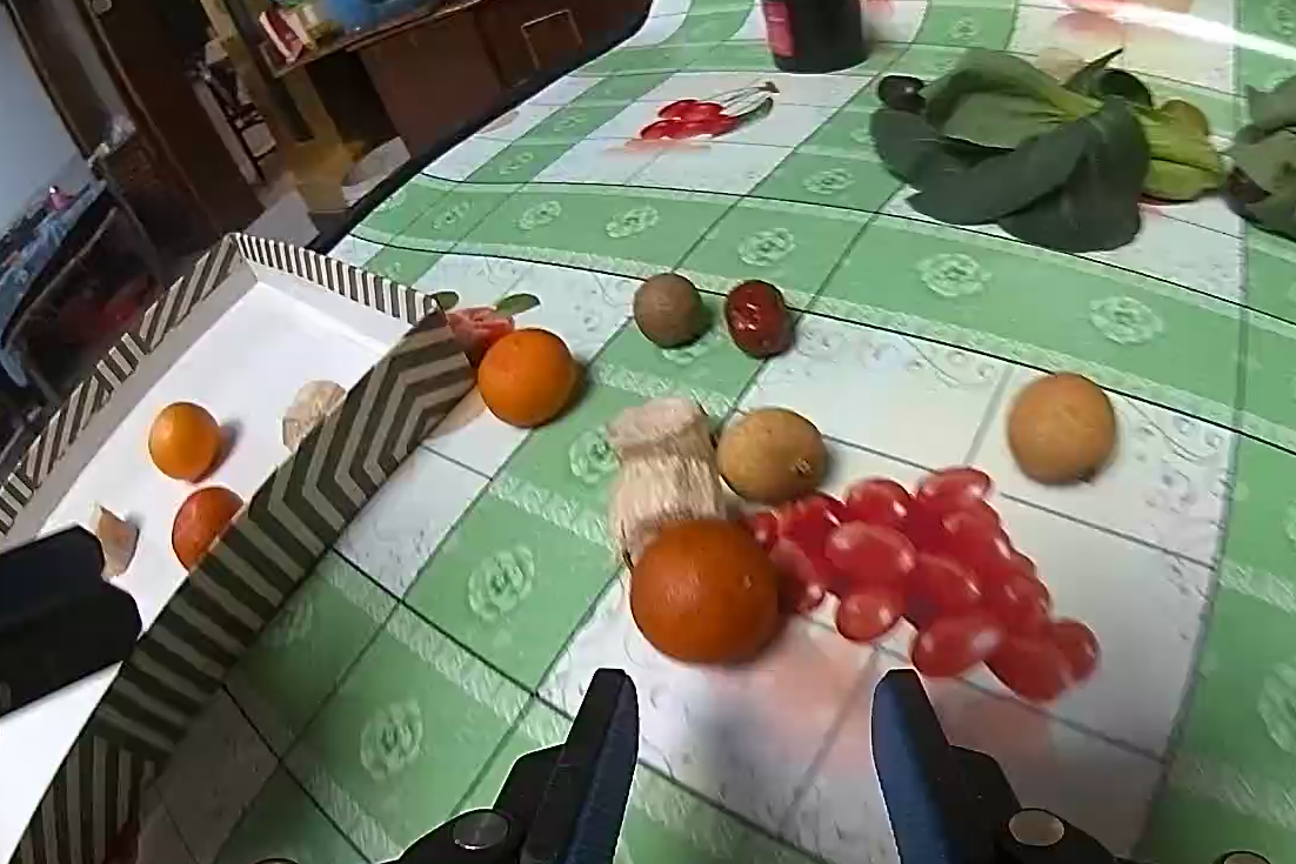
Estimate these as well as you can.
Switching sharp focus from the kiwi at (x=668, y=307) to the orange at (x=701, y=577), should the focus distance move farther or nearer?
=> nearer
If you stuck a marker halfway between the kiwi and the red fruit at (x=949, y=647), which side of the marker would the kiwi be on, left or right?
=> left
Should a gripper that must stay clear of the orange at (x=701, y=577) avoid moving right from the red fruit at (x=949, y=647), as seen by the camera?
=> no
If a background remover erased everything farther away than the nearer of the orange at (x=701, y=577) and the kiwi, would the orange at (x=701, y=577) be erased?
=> no
